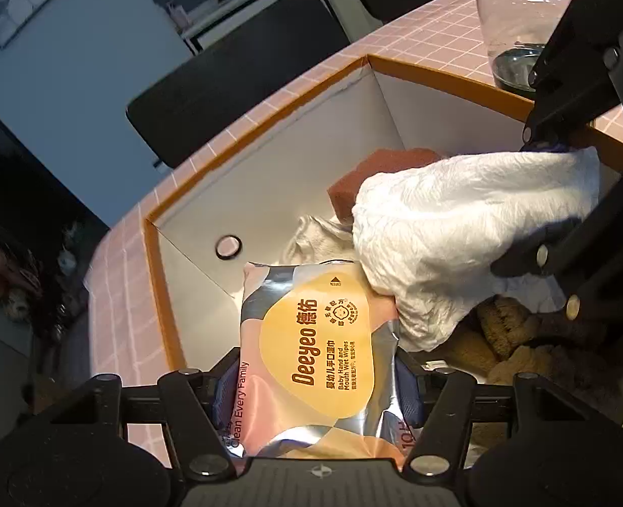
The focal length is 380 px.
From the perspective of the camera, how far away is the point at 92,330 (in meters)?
0.41

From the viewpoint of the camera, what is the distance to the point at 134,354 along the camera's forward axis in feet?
1.14

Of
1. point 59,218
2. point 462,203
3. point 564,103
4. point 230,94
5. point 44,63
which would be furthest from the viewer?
point 59,218

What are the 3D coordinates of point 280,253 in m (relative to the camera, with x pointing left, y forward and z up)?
(0.027, 0.320, 0.000)

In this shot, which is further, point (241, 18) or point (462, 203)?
point (241, 18)

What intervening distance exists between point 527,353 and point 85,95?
1.87 m

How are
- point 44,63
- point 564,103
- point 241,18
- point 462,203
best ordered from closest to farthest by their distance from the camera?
point 564,103 → point 462,203 → point 44,63 → point 241,18

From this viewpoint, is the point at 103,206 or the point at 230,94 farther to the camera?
the point at 103,206

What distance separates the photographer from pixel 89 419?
0.07m

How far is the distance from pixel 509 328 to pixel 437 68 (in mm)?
376

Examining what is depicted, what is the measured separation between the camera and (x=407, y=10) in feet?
2.08

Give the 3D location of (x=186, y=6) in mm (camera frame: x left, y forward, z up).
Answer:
(737, 1764, 1446)

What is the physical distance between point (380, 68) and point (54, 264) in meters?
2.90

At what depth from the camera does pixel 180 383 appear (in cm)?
9.0

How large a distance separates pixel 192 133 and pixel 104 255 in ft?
0.81

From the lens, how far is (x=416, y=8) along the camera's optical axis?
1.884 feet

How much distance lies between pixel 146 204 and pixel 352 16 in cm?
167.7

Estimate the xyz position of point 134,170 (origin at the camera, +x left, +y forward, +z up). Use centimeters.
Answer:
(89.2, 171.7, 42.3)

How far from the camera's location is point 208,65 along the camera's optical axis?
0.57m

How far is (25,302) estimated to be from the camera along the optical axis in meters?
2.00

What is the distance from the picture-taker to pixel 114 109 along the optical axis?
150.2cm

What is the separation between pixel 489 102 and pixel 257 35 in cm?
54.5

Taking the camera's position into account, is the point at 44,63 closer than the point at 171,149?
No
